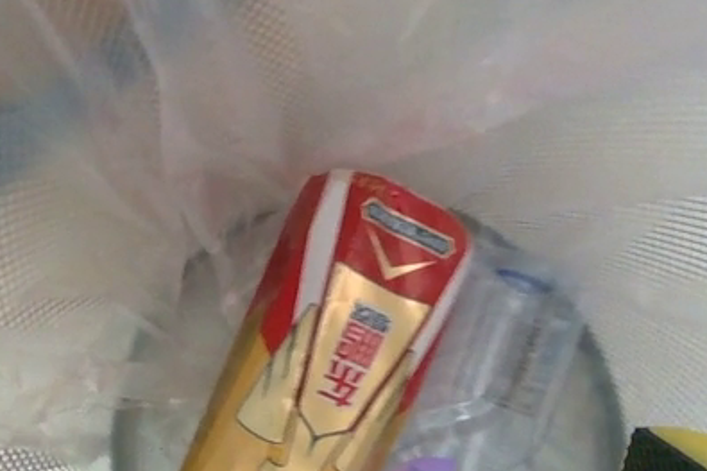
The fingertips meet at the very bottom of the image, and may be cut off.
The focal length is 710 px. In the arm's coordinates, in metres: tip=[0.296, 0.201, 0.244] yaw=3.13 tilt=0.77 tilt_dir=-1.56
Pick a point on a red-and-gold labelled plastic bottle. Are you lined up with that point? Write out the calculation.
Red-and-gold labelled plastic bottle: pixel (324, 376)
Where the gripper would land, going straight down: (280, 447)
Offset right in the picture ≈ 0.016 m
Offset up in the picture ≈ 0.022 m
Picture right, in the arm's axes = (cos(yaw), sin(yaw)) = (cos(3.13), sin(3.13)) = (-1.000, 0.012)
Picture up, in the arm's axes = (-sin(yaw), cos(yaw)) = (-0.012, -1.000)
Move = offset right × picture right + offset up × picture up = 0.016 × (-1.000, 0.012) + 0.022 × (-0.012, -1.000) = (-0.016, -0.022) m
Goal = tip + move = (0.296, 0.201) + (-0.016, -0.022) = (0.280, 0.179) m
Distance to move = √((-0.016)² + (-0.022)²) = 0.027 m
Lined up (within 0.02 m)? 0.027 ≥ 0.02, so no
